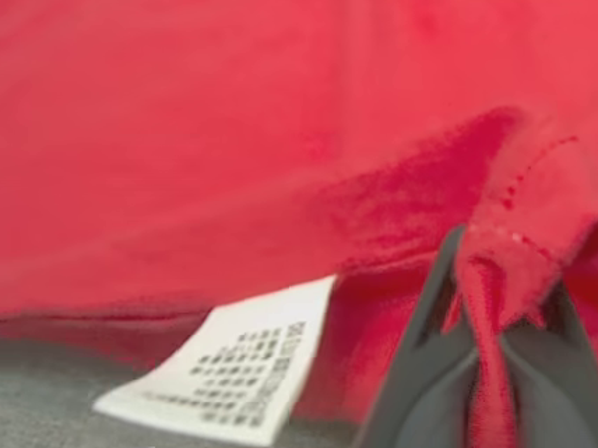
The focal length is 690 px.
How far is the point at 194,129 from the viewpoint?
0.231 metres

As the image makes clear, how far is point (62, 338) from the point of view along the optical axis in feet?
0.650

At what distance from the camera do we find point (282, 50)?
0.240m

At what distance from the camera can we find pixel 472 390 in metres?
0.074

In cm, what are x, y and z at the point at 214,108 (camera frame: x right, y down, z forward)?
(-2.6, -3.8, 23.4)

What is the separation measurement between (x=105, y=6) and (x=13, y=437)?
18.2cm

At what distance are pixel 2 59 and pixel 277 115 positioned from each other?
140 millimetres

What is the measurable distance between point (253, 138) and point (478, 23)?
0.079 meters

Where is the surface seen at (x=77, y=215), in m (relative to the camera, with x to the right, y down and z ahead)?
(-0.064, -0.003, 0.226)

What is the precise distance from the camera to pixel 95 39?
28.7 centimetres

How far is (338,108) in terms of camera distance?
211 millimetres

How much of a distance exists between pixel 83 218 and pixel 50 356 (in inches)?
1.73

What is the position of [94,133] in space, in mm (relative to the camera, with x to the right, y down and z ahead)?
(-66, -31, 249)

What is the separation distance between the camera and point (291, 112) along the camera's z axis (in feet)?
0.723

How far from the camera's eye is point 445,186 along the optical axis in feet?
0.403

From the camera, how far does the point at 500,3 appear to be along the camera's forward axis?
0.695 ft
